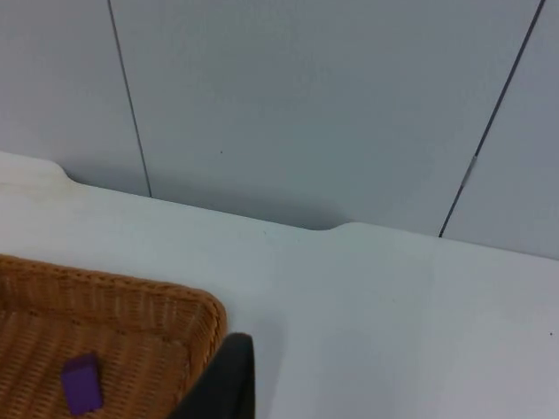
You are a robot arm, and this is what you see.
Quick one: depth of the block near <81, 383> (mm)? Answer in JSON.
Answer: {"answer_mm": 520}
Quick one: depth of the spot at pixel <105, 298> (mm)? Answer in JSON.
Answer: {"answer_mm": 579}
Quick one: depth of the spot at pixel <166, 65> (mm)? Answer in JSON.
Answer: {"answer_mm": 603}
Quick one: depth of the spot at pixel <258, 134> (mm)? Answer in JSON.
Answer: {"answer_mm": 646}
Quick one: depth of the spot at pixel <58, 215> (mm)? Answer in JSON.
Answer: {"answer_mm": 712}
Quick one: depth of the spot at pixel <349, 284> (mm)? Answer in JSON.
Answer: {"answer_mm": 656}
i need the depth for the spot at pixel <263, 134>
(Unit: mm) Answer in JSON.
Answer: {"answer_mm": 644}
What's the depth of the spot at pixel <420, 136> in this frame (mm)? Answer in JSON.
Answer: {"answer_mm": 592}
